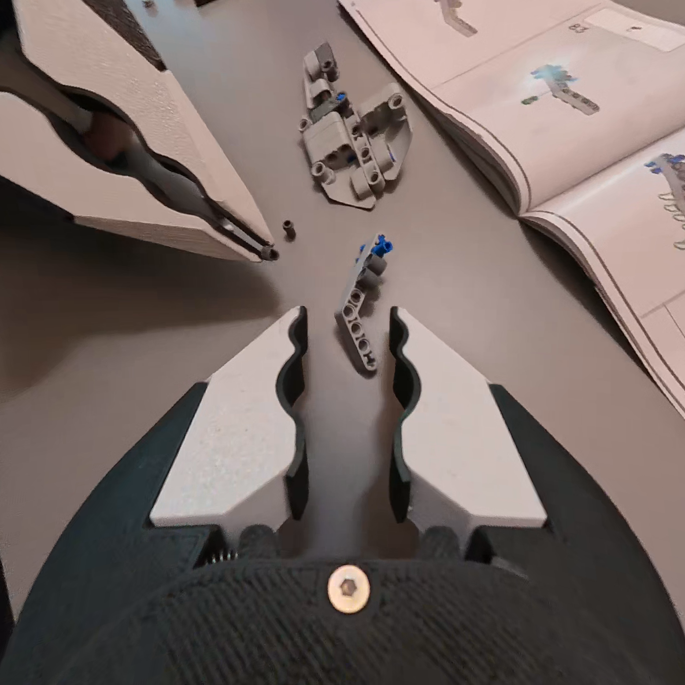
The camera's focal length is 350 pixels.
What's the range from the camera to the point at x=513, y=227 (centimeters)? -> Its depth is about 17.4 centimeters.
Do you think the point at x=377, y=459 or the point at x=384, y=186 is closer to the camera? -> Closer: the point at x=377, y=459
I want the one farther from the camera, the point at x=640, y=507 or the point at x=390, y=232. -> That's the point at x=390, y=232.
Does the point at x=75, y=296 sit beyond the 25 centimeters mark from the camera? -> Nope
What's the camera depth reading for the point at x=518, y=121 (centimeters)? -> Roughly 17.1 centimeters.
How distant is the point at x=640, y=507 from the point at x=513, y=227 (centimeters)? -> Looks like 13.0 centimeters.
